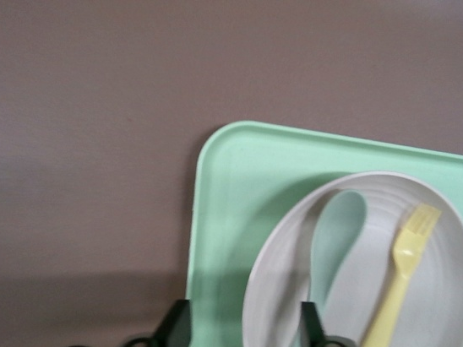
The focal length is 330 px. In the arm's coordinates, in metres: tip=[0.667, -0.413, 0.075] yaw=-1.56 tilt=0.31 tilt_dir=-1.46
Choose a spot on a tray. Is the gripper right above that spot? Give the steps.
Tray: pixel (258, 168)
Going straight down, the gripper lands at: (221, 290)
Offset right in the picture ≈ 0.027 m
Offset up in the picture ≈ 0.085 m
Picture right, in the arm's axes = (cos(yaw), sin(yaw)) = (cos(-1.56), sin(-1.56)) = (0.011, -1.000)
Picture up, in the arm's axes = (-sin(yaw), cos(yaw)) = (1.000, 0.011)
Move = offset right × picture right + offset up × picture up = 0.027 × (0.011, -1.000) + 0.085 × (1.000, 0.011) = (0.085, -0.026) m
New position = tip + move = (0.667, -0.413) + (0.085, -0.026) = (0.752, -0.439) m
Length of the move = √(0.085² + (-0.026)²) = 0.089 m
Lined up (within 0.02 m)? 0.089 ≥ 0.02, so no
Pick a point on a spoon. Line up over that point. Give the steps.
Spoon: pixel (342, 217)
Going straight down, the gripper lands at: (221, 290)
Offset right in the picture ≈ 0.074 m
Offset up in the picture ≈ 0.050 m
Picture right, in the arm's axes = (cos(yaw), sin(yaw)) = (cos(-1.56), sin(-1.56)) = (0.011, -1.000)
Picture up, in the arm's axes = (-sin(yaw), cos(yaw)) = (1.000, 0.011)
Move = offset right × picture right + offset up × picture up = 0.074 × (0.011, -1.000) + 0.050 × (1.000, 0.011) = (0.051, -0.073) m
New position = tip + move = (0.667, -0.413) + (0.051, -0.073) = (0.718, -0.486) m
Length of the move = √(0.051² + (-0.073)²) = 0.089 m
Lined up before the move (within 0.02 m)? 0.089 ≥ 0.02, so no
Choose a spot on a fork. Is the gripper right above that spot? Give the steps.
Fork: pixel (410, 242)
Going straight down, the gripper lands at: (221, 290)
Offset right in the picture ≈ 0.143 m
Offset up in the picture ≈ 0.026 m
Picture right, in the arm's axes = (cos(yaw), sin(yaw)) = (cos(-1.56), sin(-1.56)) = (0.011, -1.000)
Picture up, in the arm's axes = (-sin(yaw), cos(yaw)) = (1.000, 0.011)
Move = offset right × picture right + offset up × picture up = 0.143 × (0.011, -1.000) + 0.026 × (1.000, 0.011) = (0.028, -0.143) m
New position = tip + move = (0.667, -0.413) + (0.028, -0.143) = (0.695, -0.556) m
Length of the move = √(0.028² + (-0.143)²) = 0.146 m
Lined up (within 0.02 m)? 0.146 ≥ 0.02, so no
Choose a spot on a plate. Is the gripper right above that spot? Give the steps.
Plate: pixel (438, 314)
Going straight down, the gripper lands at: (221, 290)
Offset right in the picture ≈ 0.170 m
Offset up in the picture ≈ -0.034 m
Picture right, in the arm's axes = (cos(yaw), sin(yaw)) = (cos(-1.56), sin(-1.56)) = (0.011, -1.000)
Picture up, in the arm's axes = (-sin(yaw), cos(yaw)) = (1.000, 0.011)
Move = offset right × picture right + offset up × picture up = 0.170 × (0.011, -1.000) + (-0.034) × (1.000, 0.011) = (-0.032, -0.170) m
New position = tip + move = (0.667, -0.413) + (-0.032, -0.170) = (0.635, -0.583) m
Length of the move = √((-0.032)² + (-0.170)²) = 0.173 m
Lined up (within 0.02 m)? 0.173 ≥ 0.02, so no
